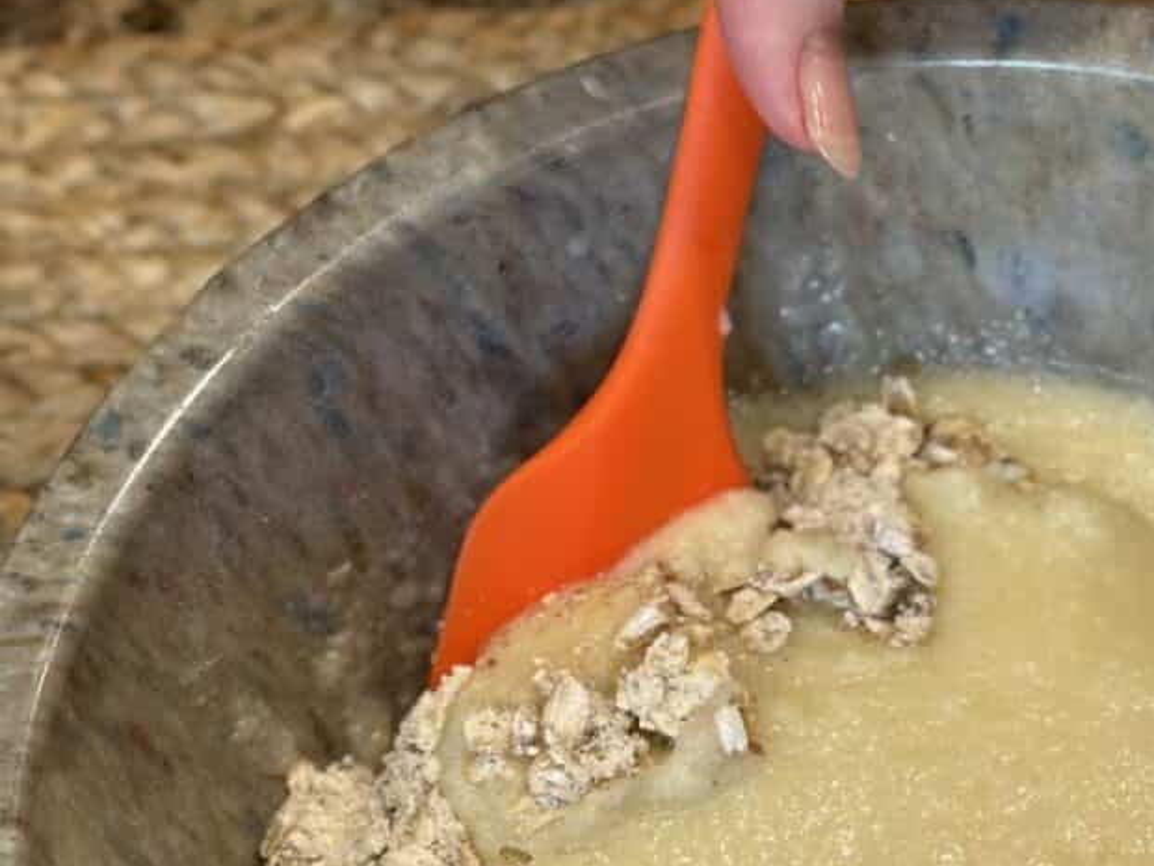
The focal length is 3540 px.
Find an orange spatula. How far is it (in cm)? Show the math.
Location: (636, 402)
Edges: (437, 677), (757, 118)
Apparent span = sqrt((757 - 437)^2 + (677 - 118)^2) = 644 px
True span ≈ 10.0 cm
Distance from the camera = focal length * true span / apparent span = 3540 * 10.0 / 644 = 55.0 cm
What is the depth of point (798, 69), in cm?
52.1
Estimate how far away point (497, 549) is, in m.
0.55
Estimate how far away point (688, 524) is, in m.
0.56
